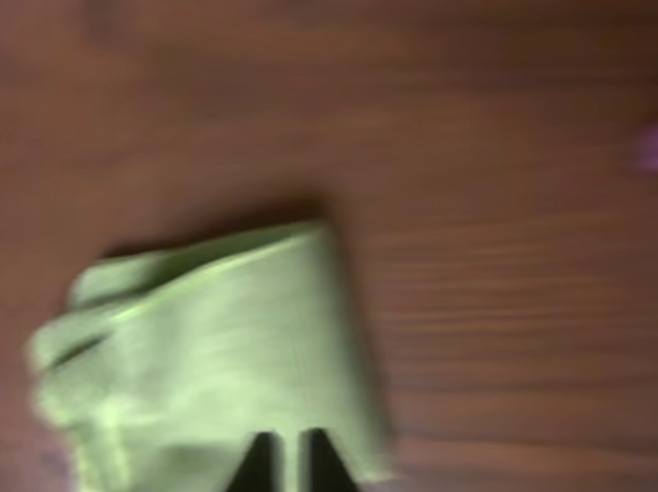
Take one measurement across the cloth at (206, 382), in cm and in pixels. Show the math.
Actual size ≈ 17.4 cm
Edges: (53, 426), (360, 340)
Size in pixels = √((360 - 53)² + (426 - 340)²) = 319 px
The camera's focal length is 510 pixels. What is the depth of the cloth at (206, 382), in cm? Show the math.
Distance from the camera = focal length × actual size / size in pixels = 510 × 17.4 / 319 = 27.8 cm
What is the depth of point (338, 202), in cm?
25.1
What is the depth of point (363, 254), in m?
0.25
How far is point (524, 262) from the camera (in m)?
0.24
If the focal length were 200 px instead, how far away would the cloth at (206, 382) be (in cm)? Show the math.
Distance from the camera = focal length × actual size / size in pixels = 200 × 17.4 / 319 = 10.9 cm
